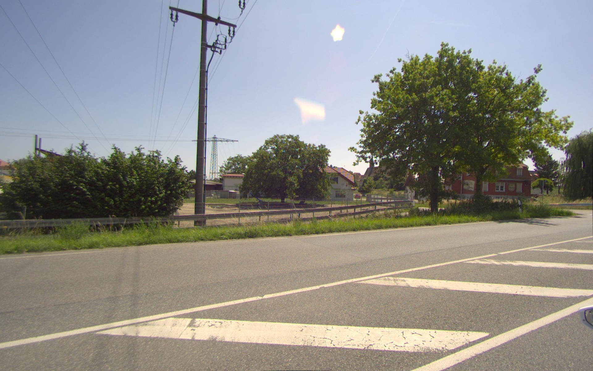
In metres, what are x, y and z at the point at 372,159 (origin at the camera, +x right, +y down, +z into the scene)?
(6.31, -2.33, 26.19)

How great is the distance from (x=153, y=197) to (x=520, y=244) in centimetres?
1555

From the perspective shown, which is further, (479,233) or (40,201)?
(40,201)

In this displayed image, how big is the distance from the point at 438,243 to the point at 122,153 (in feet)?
51.6

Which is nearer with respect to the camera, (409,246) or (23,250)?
(23,250)

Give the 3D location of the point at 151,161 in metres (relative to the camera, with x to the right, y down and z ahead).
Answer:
(-8.32, -1.40, 17.19)

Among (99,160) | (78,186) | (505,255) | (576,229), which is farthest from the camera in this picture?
(99,160)

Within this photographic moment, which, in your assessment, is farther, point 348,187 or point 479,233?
point 348,187

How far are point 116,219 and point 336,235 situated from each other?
1135 cm

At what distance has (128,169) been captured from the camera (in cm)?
1557

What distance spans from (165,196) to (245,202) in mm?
36039

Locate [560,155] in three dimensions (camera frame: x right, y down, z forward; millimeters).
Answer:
(56287, -6556, 65489)

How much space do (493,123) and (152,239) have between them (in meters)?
20.0

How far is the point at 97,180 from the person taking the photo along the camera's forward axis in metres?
15.0

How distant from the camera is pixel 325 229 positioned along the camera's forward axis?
10.8 m

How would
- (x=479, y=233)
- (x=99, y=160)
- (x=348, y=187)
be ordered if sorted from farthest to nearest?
(x=348, y=187), (x=99, y=160), (x=479, y=233)

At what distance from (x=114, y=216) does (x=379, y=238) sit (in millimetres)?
12840

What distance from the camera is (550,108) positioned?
2335cm

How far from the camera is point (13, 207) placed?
14.1 meters

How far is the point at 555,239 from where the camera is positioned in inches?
378

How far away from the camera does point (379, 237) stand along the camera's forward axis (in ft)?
32.0

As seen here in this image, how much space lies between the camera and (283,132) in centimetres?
4942

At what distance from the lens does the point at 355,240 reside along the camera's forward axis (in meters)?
8.89
